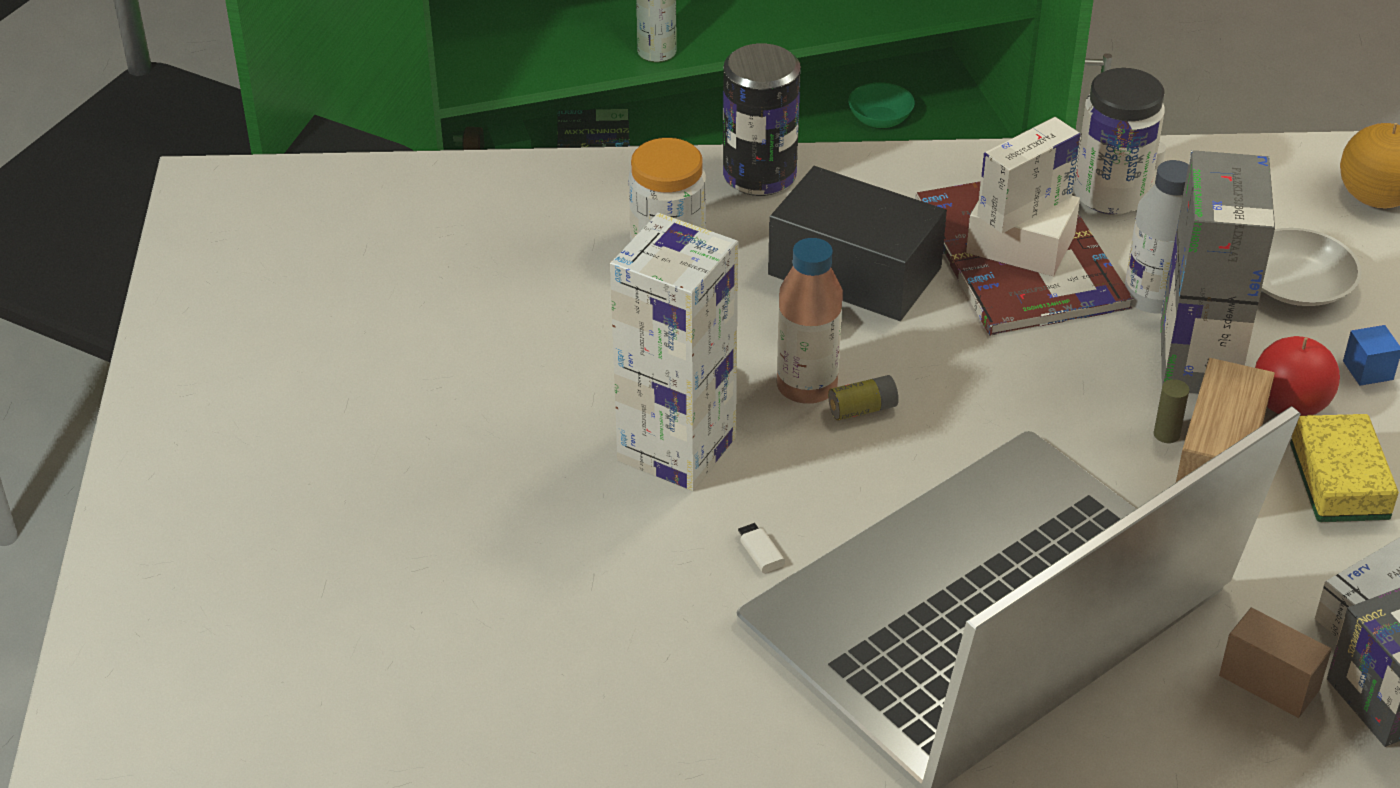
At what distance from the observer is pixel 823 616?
159.1 centimetres

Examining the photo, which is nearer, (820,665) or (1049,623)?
(1049,623)

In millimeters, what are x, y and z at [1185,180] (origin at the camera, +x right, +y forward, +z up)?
(388, 1774, 170)

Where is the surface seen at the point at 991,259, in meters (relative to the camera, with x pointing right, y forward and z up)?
(0.247, 1.885, 0.114)

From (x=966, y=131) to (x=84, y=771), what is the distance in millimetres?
2084

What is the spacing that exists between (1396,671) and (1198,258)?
14.40 inches

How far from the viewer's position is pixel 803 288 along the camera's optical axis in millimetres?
1702

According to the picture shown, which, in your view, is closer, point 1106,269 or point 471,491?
point 471,491

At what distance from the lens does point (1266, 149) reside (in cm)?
202.0

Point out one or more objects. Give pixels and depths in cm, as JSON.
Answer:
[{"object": "bowl", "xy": [1309, 268], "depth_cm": 188.9}, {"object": "cylinder", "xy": [1171, 411], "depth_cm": 171.5}]

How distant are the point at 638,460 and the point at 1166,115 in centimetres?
187.9

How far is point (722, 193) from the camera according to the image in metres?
1.973

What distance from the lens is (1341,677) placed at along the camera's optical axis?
154.3 centimetres

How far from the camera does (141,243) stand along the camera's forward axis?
1923 mm

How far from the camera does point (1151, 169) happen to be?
192.5 centimetres

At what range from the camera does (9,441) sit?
2847 millimetres

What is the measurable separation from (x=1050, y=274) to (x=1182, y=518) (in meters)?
0.447

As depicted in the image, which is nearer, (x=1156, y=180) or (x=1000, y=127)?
(x=1156, y=180)
